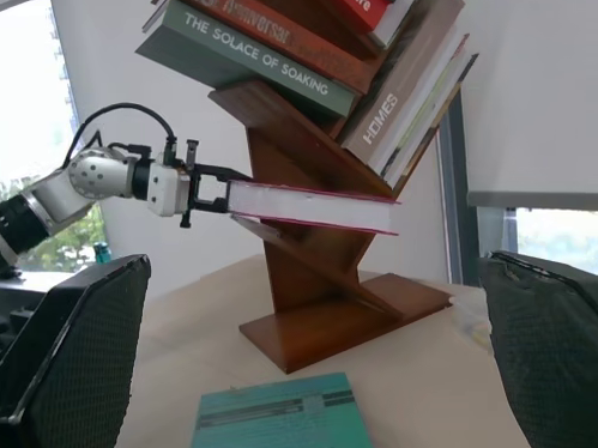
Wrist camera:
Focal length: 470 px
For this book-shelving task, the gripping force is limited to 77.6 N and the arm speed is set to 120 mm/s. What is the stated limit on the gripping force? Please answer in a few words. 77.6 N
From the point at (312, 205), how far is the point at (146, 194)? approximately 6.7 in
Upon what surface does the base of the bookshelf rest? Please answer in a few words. On the pale tabletop.
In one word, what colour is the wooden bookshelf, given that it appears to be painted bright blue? Brown
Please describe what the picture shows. A robotic arm grips a thin book at a tilted wooden bookshelf holding several other volumes, while another book lies on the pale table in the foreground.
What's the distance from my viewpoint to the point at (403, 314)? approximately 24.1 in
